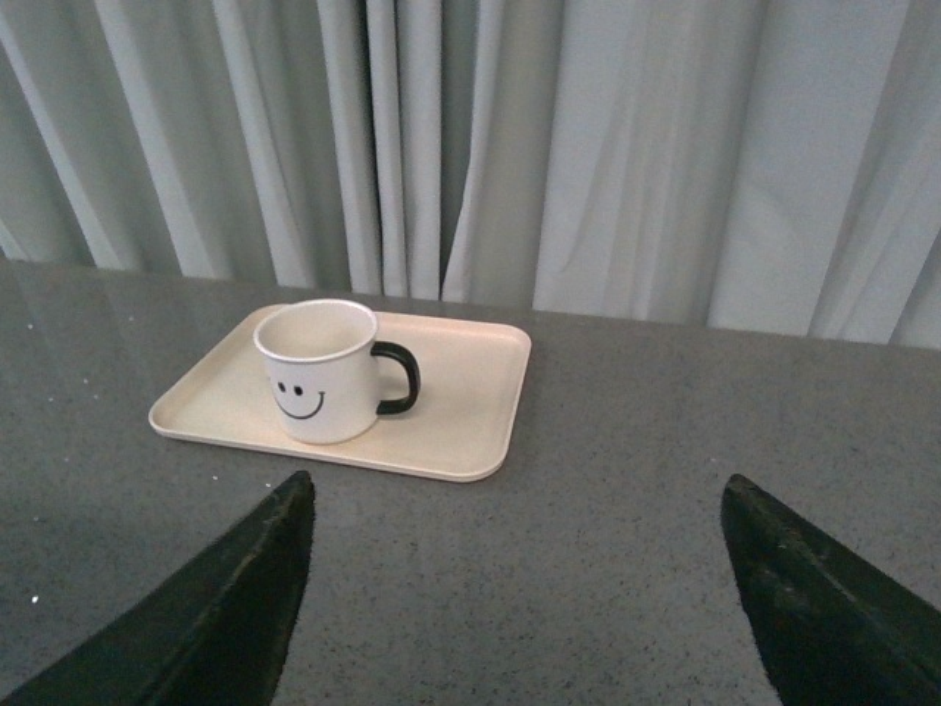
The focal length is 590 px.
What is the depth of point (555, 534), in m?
0.40
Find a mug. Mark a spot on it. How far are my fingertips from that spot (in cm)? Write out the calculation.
Where the fingertips would meet: pixel (516, 491), depth ≈ 10.0 cm
Mug: pixel (338, 390), depth ≈ 44.7 cm
Ahead = object depth − fingertip depth = 44.7 − 10.0 = 34.7 cm
Right of the fingertips ≈ -10.9 cm
Down from the fingertips ≈ 0.1 cm
Straight-line distance = √(ahead² + right² + down²) = √(34.7² + (-10.9)² + 0.1²) = 36.4 cm
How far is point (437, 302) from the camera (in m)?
0.69
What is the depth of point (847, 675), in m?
0.07
